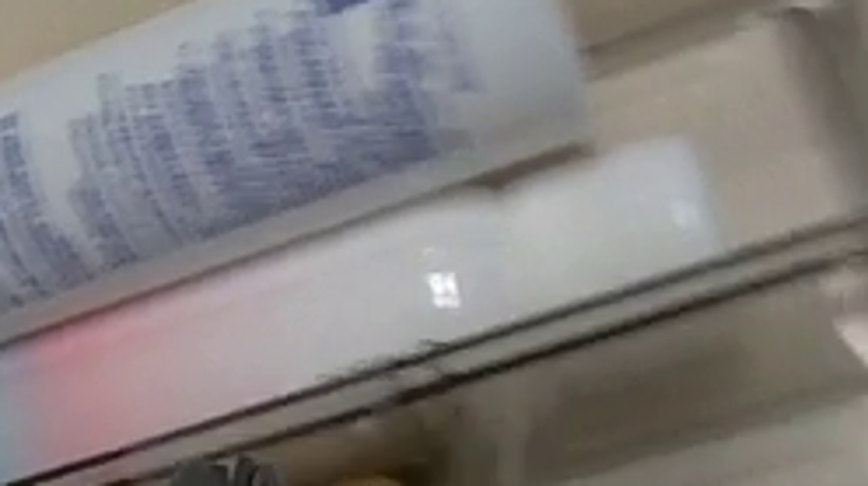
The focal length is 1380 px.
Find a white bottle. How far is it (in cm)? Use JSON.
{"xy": [393, 64], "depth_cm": 20.2}
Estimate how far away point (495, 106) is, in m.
0.20
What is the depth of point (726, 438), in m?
0.24
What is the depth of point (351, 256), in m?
0.23
